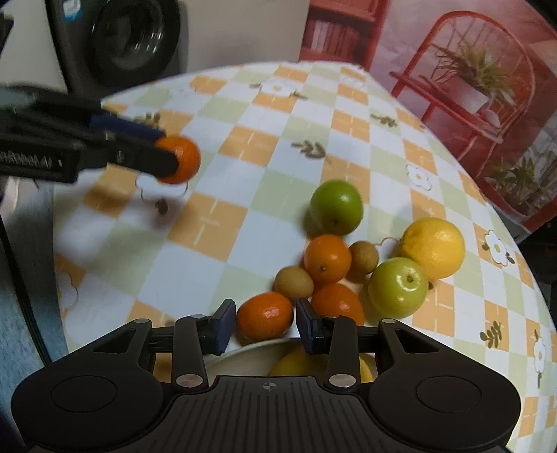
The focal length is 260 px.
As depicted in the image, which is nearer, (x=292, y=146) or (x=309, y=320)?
(x=309, y=320)

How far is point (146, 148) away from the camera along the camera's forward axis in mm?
127

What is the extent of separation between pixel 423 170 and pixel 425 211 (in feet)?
0.25

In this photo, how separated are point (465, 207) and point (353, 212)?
8.73 inches

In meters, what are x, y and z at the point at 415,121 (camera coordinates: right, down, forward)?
(0.262, -0.214, 0.366)

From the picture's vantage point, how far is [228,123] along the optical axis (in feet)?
0.93

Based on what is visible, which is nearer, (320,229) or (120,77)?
(320,229)

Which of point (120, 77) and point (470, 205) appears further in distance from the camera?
point (120, 77)

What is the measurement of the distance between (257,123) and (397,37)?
58.6 cm

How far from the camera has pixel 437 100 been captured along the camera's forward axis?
1.895ft

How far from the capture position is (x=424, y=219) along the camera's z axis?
19.5 centimetres

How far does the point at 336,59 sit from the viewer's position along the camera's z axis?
1.963 feet

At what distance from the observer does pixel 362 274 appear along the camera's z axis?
19.2 centimetres

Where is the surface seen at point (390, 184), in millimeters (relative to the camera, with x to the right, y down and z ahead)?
(140, -68, 268)

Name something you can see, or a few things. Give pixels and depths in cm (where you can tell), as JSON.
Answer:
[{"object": "yellow fruit", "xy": [299, 364], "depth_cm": 12.1}, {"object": "green apple", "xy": [336, 207], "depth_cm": 19.3}, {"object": "lemon", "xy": [433, 247], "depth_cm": 17.9}, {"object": "washing machine", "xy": [122, 38]}]

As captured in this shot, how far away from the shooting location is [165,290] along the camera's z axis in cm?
18.3

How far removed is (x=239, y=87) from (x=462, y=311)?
39.9 centimetres

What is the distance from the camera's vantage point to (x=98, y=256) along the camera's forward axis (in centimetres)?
18.7
